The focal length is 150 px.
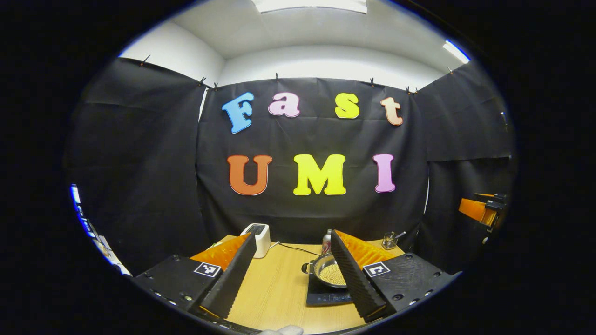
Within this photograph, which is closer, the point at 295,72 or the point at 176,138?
the point at 176,138

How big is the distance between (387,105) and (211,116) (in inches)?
44.27

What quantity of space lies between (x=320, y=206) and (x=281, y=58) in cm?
130.8

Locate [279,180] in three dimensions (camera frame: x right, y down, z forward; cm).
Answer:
(-9.3, 6.5, 76.3)

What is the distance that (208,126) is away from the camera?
0.793 metres

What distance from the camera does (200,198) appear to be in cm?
78.3

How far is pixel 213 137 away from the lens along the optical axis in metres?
0.787

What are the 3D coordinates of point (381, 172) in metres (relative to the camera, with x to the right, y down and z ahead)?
(0.457, 0.017, 0.725)

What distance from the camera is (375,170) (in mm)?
736

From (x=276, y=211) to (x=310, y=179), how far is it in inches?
10.39

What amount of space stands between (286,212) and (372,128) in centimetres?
70.5

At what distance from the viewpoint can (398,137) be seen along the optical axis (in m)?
0.720

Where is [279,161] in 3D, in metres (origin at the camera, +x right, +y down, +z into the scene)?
(-0.096, -0.050, 0.768)

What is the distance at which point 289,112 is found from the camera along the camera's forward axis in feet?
2.501

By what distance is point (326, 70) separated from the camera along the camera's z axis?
851 millimetres

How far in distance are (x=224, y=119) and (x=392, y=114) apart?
1034 millimetres

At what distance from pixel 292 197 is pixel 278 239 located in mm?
285

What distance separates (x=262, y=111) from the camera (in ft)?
2.576

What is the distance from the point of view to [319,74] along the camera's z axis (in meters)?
0.852
